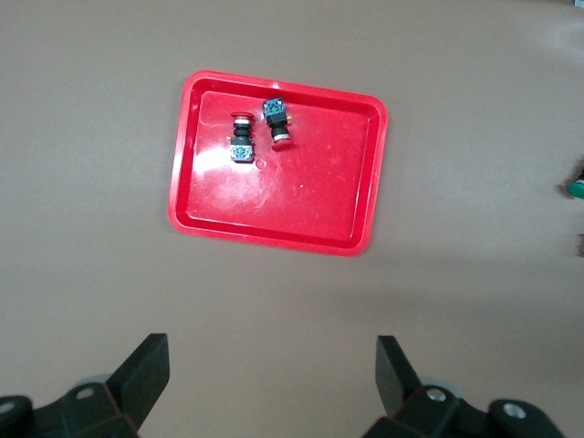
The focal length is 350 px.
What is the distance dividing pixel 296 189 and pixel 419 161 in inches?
8.61

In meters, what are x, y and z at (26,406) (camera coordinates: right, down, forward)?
(-0.076, 0.052, 0.099)

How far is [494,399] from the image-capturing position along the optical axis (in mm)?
637

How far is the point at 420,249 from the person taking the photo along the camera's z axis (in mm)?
618

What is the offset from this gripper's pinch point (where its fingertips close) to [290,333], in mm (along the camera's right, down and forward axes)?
(3, 131, 452)

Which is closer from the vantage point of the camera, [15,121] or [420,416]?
[420,416]

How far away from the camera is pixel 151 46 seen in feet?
1.90

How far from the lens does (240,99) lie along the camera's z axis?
589 mm

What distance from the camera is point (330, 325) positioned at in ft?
2.03

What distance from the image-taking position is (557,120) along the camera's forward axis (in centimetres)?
61.5

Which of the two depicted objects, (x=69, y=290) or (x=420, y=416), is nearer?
(x=420, y=416)

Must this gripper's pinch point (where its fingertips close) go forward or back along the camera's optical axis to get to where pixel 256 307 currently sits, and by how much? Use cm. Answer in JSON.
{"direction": "forward", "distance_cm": 44.7}

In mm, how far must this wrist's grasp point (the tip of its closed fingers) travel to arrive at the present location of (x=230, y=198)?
457

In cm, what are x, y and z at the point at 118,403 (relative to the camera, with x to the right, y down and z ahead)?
(-5.6, 5.7, 11.1)

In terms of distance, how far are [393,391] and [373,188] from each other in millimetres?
482

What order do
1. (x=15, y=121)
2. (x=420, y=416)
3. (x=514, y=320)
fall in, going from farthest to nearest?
1. (x=514, y=320)
2. (x=15, y=121)
3. (x=420, y=416)

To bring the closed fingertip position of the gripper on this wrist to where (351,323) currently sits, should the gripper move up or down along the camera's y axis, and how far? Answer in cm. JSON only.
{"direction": "down", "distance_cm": 11.4}

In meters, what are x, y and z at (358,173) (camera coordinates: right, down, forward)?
(0.108, -0.084, 0.605)

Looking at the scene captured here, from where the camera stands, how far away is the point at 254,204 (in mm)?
601

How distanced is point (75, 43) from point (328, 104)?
1.398 feet

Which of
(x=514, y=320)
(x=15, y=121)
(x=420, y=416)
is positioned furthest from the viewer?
(x=514, y=320)

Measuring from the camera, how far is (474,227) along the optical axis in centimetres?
62.0

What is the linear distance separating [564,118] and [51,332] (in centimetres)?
96.4

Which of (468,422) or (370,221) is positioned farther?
(370,221)

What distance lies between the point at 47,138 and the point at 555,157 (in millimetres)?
871

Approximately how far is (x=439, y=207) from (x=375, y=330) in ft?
0.80

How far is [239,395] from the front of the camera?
61.9cm
